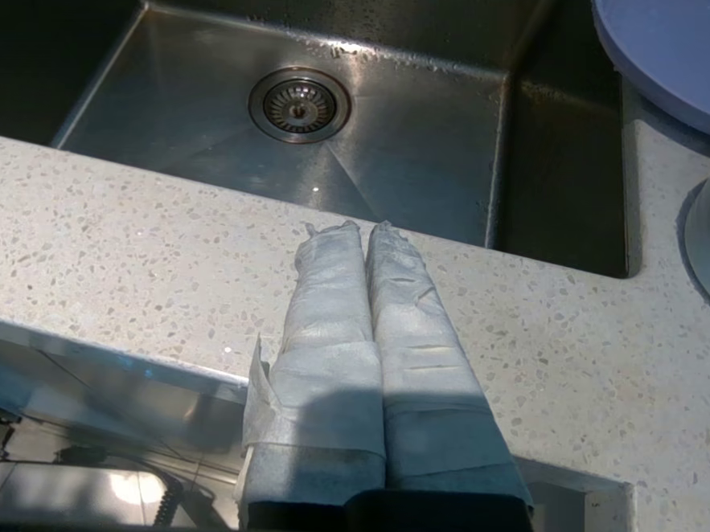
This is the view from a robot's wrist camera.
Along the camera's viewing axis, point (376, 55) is 0.66m out.
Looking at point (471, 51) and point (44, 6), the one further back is point (471, 51).
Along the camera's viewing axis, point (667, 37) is 0.35m out.
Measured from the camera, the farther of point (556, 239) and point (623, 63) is point (556, 239).
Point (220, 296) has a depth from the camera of 0.24m.
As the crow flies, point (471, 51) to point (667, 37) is 0.32m.
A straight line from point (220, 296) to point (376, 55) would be 0.51m long.
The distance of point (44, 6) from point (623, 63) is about 0.51m.
